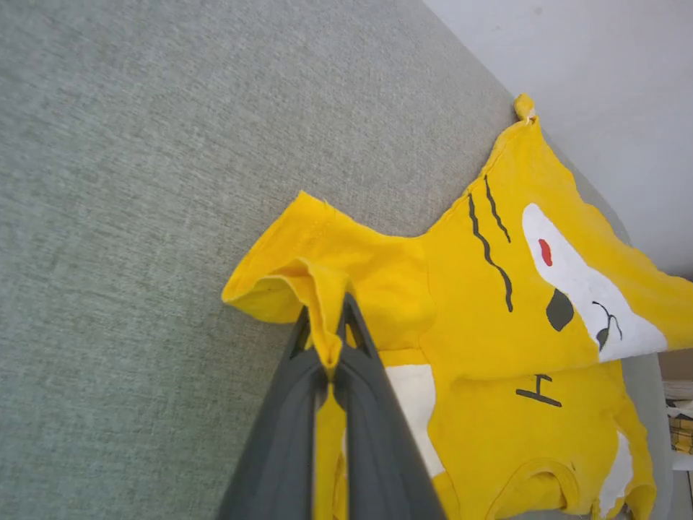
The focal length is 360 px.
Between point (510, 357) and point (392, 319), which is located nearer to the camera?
point (392, 319)

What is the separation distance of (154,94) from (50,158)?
0.04m

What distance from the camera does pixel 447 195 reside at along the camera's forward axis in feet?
0.76

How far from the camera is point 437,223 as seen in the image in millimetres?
214

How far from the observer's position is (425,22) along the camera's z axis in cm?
29.0

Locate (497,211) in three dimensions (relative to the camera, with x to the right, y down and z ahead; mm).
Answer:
(109, -35, 260)

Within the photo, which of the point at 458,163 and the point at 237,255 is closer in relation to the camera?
the point at 237,255

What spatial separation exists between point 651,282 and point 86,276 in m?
0.44

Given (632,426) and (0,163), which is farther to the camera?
(632,426)

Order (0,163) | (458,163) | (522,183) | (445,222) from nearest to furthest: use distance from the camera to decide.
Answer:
1. (0,163)
2. (445,222)
3. (458,163)
4. (522,183)

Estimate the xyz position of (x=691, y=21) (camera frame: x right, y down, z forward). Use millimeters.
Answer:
(438, -302, 422)

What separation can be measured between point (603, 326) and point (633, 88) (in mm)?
447

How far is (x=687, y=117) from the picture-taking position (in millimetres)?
550

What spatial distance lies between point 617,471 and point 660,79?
542mm

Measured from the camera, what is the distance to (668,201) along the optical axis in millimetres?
739

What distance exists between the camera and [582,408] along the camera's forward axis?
27.7 centimetres

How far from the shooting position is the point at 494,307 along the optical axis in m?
0.23

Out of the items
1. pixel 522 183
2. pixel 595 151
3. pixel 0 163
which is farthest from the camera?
pixel 595 151

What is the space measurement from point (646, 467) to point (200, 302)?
0.40 m

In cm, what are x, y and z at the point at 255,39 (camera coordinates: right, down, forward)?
(-4.5, -10.7, 16.9)

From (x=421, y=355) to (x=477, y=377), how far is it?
0.150 ft

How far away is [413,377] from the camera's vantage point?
173mm

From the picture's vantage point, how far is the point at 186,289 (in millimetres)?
129
